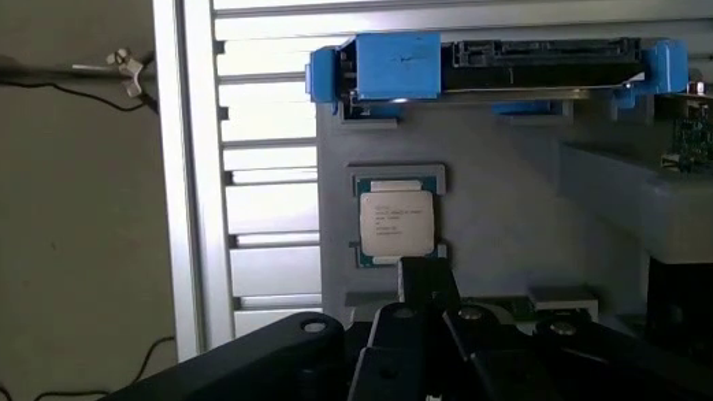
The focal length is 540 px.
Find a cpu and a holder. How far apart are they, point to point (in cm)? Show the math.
Cpu: at (396, 223), depth ~ 30.6 cm
Holder: at (519, 200), depth ~ 32.0 cm
Offset across the image ~ 7.4 cm
Depth offset = 32.0 - 30.6 = 1.4 cm
Straight-line distance = sqrt(offset across the image**2 + depth offset**2) = sqrt(7.4**2 + 1.4**2) = 7.5 cm
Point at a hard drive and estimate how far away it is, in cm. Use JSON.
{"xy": [493, 67], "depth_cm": 16.9}
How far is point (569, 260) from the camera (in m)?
0.320
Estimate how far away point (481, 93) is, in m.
0.173
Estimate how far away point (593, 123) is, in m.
0.315
